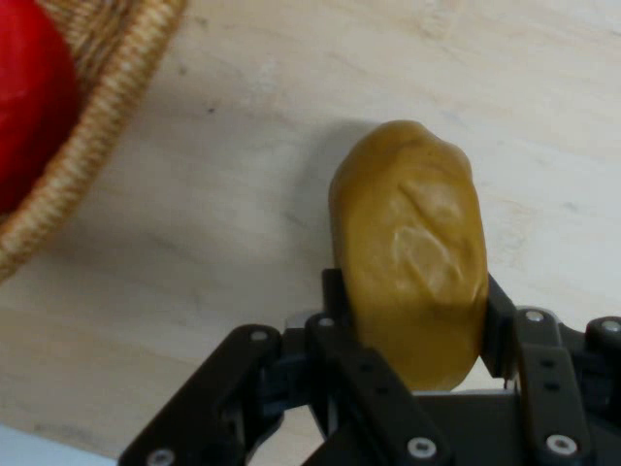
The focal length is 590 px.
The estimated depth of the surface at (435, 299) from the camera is 0.16 m.
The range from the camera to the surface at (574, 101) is 0.22 m.
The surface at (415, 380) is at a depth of 0.17 m.
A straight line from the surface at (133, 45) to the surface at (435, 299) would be 0.10 m long.
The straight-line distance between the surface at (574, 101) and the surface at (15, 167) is 0.19 m.
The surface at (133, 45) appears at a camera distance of 0.15 m.
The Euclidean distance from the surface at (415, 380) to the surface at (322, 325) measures 0.04 m.
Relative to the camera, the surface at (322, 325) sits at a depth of 0.14 m.
